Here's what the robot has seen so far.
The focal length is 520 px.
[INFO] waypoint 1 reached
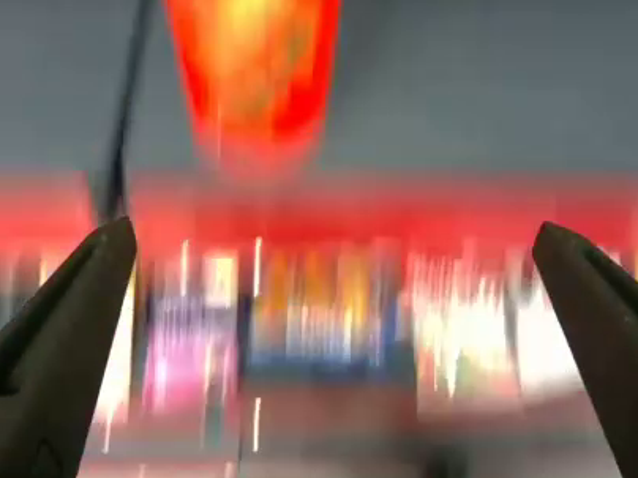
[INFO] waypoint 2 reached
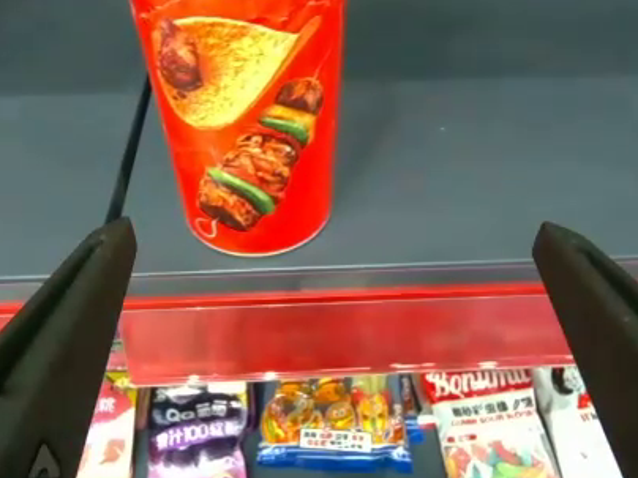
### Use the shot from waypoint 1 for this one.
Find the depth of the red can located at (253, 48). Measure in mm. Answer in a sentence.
The camera is separated from the red can located at (253, 48) by 183 millimeters.

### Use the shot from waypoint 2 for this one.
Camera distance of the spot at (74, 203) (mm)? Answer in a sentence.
Looking through the camera, the spot at (74, 203) is about 233 millimeters away.

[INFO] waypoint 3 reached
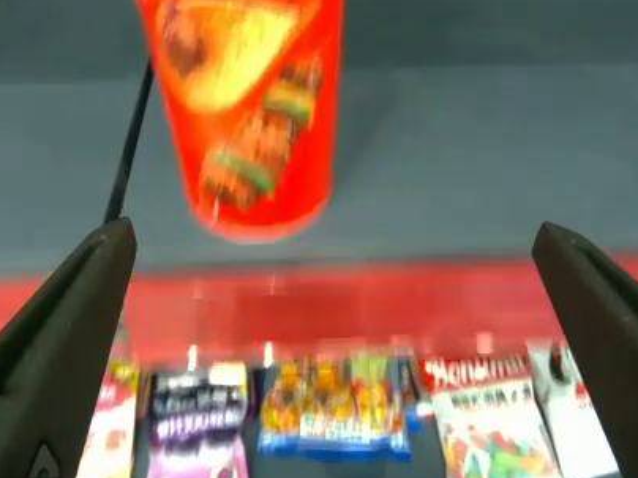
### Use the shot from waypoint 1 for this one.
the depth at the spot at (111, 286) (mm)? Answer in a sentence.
The camera is separated from the spot at (111, 286) by 109 millimeters.

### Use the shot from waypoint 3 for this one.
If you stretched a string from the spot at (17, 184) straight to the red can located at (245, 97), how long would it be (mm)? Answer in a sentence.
The straight-line distance between the spot at (17, 184) and the red can located at (245, 97) is 135 millimeters.

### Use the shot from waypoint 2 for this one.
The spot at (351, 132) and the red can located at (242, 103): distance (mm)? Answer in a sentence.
In the real scene, the spot at (351, 132) and the red can located at (242, 103) are separated by 116 millimeters, point to point.

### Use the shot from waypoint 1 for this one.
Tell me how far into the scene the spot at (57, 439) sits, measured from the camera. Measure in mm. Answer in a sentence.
The distance between the camera and the spot at (57, 439) comes out to 83 millimeters.

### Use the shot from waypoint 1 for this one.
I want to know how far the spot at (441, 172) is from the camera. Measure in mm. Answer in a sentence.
The distance between the lens and the spot at (441, 172) is 240 millimeters.

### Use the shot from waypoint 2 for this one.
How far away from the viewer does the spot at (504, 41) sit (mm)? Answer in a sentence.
The distance between the camera and the spot at (504, 41) comes out to 336 millimeters.

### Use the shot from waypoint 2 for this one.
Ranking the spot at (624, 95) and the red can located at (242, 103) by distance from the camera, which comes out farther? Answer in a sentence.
Of the spot at (624, 95) and the red can located at (242, 103), the camera is farther from the spot at (624, 95).

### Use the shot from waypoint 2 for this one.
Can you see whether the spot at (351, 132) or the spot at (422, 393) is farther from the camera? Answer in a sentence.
Of the pair the spot at (351, 132) and the spot at (422, 393), the one farther out is the spot at (422, 393).

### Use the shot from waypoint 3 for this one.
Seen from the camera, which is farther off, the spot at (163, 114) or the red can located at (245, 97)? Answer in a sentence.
For the spot at (163, 114) versus the red can located at (245, 97), the deeper object is the spot at (163, 114).

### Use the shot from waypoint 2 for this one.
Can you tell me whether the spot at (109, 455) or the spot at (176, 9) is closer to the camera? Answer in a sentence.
Between the spot at (176, 9) and the spot at (109, 455), the nearer to the camera turns out to be the spot at (176, 9).

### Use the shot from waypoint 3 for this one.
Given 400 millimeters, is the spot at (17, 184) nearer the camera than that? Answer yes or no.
yes

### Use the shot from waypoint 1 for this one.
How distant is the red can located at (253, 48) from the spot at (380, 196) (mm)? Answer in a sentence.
As the crow flies, the spot at (380, 196) to the red can located at (253, 48) is 85 millimeters.

